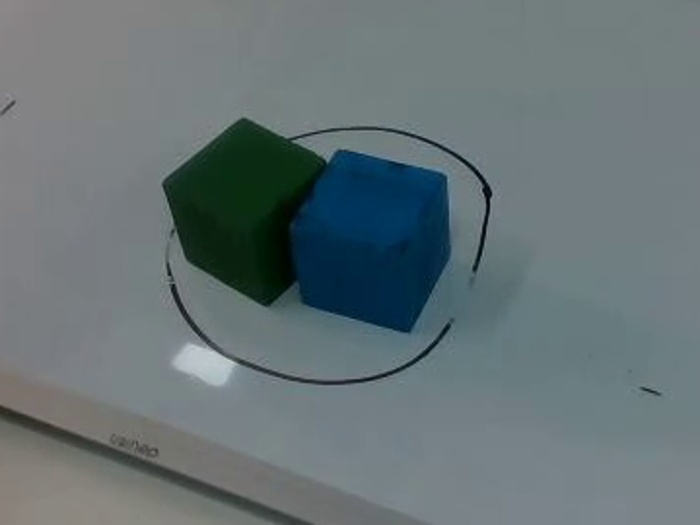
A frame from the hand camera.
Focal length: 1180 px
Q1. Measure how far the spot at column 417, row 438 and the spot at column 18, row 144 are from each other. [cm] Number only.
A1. 26.8

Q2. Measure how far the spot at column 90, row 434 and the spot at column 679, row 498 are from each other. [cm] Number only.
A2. 22.8

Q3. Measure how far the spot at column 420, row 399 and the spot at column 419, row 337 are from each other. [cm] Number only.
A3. 3.2

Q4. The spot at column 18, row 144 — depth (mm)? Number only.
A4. 600

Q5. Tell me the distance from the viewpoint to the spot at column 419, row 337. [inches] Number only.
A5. 19.2

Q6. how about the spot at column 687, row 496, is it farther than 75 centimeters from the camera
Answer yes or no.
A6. no

